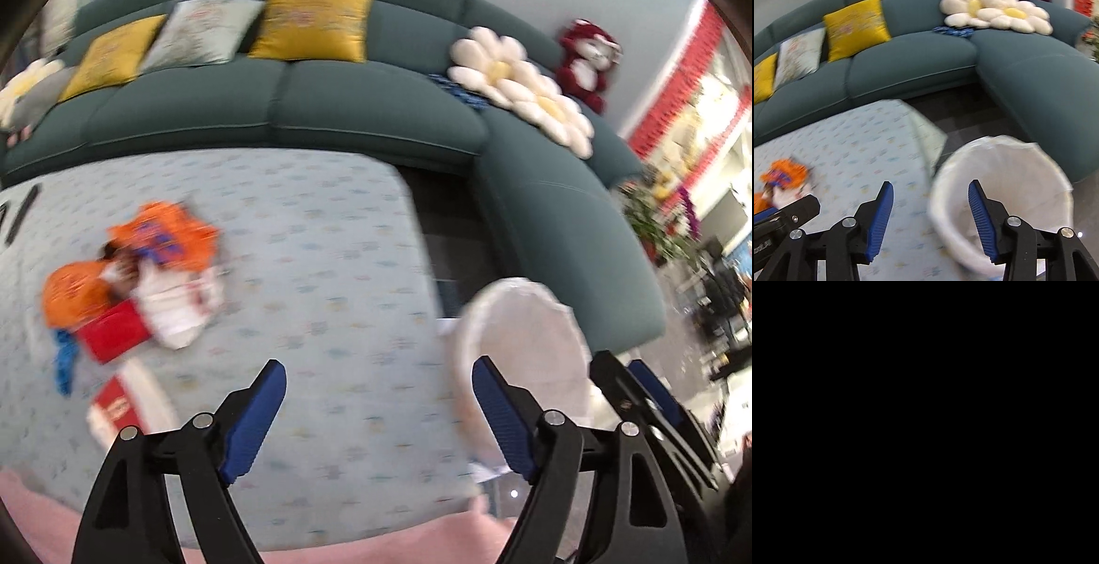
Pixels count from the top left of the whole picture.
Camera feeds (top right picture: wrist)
Looking at this photo, what's the depth of the surface at (x=900, y=37), in cm? Just the number. -> 108.4
Out of the white liner seen at (x=1005, y=178) and the surface at (x=904, y=199), which one is the farther away? -> white liner seen at (x=1005, y=178)
Give me the range from the camera to the surface at (x=831, y=158). Answer in cm. Just the number. -> 43.2
Need to know if the surface at (x=815, y=115) is further from the camera than the surface at (x=978, y=3). Reply YES or NO. -> NO
i need the depth for the surface at (x=999, y=250)
Answer in cm. Just the number. -> 6.4
quick q: the teal corner sofa seen at (x=914, y=69) under 200 cm from the cam? Reply YES or NO. -> YES
Distance of the surface at (x=807, y=240) from the lens, in cm? Just the number. -> 6.5
